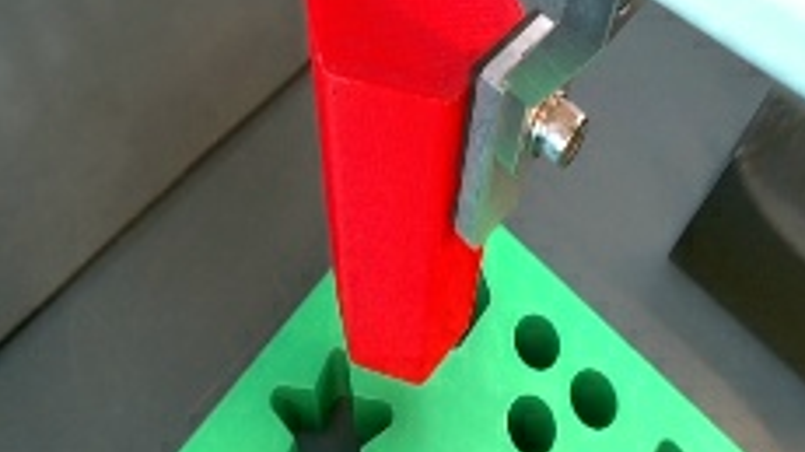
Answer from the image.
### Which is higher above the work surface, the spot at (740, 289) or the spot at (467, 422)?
the spot at (467, 422)

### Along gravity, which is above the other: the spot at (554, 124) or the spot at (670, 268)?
the spot at (554, 124)

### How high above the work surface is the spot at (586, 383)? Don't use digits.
four centimetres

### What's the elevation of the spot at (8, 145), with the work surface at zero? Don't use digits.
six centimetres

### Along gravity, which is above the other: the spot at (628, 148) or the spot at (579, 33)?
the spot at (579, 33)

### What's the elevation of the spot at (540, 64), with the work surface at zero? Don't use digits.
twenty-one centimetres

